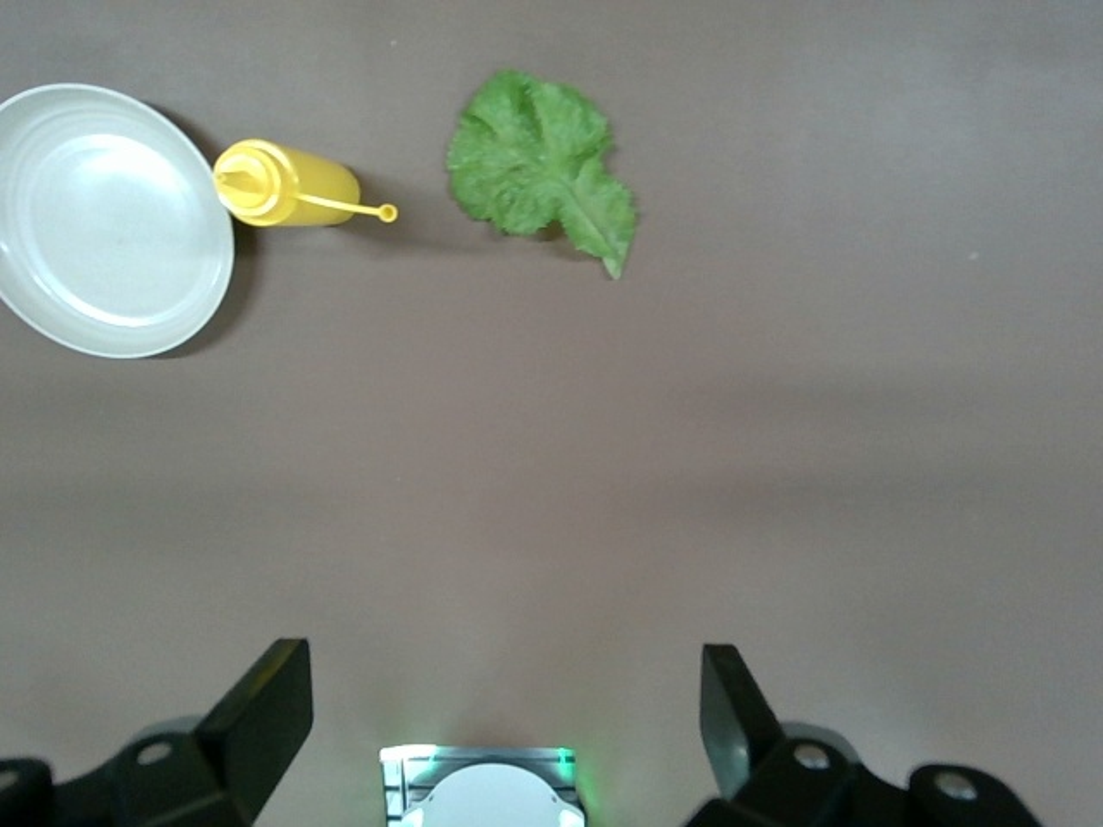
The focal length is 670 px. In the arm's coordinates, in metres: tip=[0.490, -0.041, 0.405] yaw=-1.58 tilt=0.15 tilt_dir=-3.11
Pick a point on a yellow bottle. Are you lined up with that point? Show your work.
Yellow bottle: at (273, 185)
Where the gripper would land: (534, 362)
Gap right in the image ~ -0.143 m
Gap up in the image ~ 0.131 m
Image right, in the arm's axes = (cos(yaw), sin(yaw)) = (cos(-1.58), sin(-1.58)) = (-0.009, -1.000)
Image up, in the arm's axes = (-sin(yaw), cos(yaw)) = (1.000, -0.009)
Move = gap right * image right + gap up * image up = -0.143 * (-0.009, -1.000) + 0.131 * (1.000, -0.009) = (0.132, 0.142) m
New position = tip + move = (0.490, -0.041) + (0.132, 0.142) = (0.622, 0.101) m
Length of the move = sqrt(0.132**2 + 0.142**2) = 0.194 m
Lined up (within 0.02 m)? 0.194 >= 0.02, so no
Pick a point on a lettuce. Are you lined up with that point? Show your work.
Lettuce: at (529, 145)
Where the gripper would land: (534, 362)
Gap right in the image ~ -0.001 m
Gap up in the image ~ 0.167 m
Image right, in the arm's axes = (cos(yaw), sin(yaw)) = (cos(-1.58), sin(-1.58)) = (-0.009, -1.000)
Image up, in the arm's axes = (-sin(yaw), cos(yaw)) = (1.000, -0.009)
Move = gap right * image right + gap up * image up = -0.001 * (-0.009, -1.000) + 0.167 * (1.000, -0.009) = (0.167, -0.001) m
New position = tip + move = (0.490, -0.041) + (0.167, -0.001) = (0.657, -0.042) m
Length of the move = sqrt(0.167**2 + (-0.001)**2) = 0.167 m
Lined up (within 0.02 m)? 0.167 >= 0.02, so no
